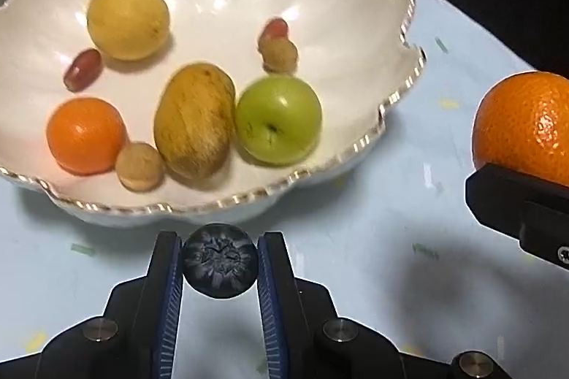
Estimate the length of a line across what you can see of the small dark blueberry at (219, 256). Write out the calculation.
Physical size ≈ 2.1 cm
Edge pixels: (219, 223), (219, 299)
Size in the image = 299 - 223 = 76 px
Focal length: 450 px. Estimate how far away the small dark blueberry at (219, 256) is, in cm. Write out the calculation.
Depth = focal length · physical size / size in the image = 450 · 2.1 / 76 = 12.4 cm
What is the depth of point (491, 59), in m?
0.295
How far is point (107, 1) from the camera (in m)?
0.279
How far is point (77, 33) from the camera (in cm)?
32.1
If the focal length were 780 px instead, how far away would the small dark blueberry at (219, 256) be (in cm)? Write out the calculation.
Depth = focal length · physical size / size in the image = 780 · 2.1 / 76 = 21.6 cm
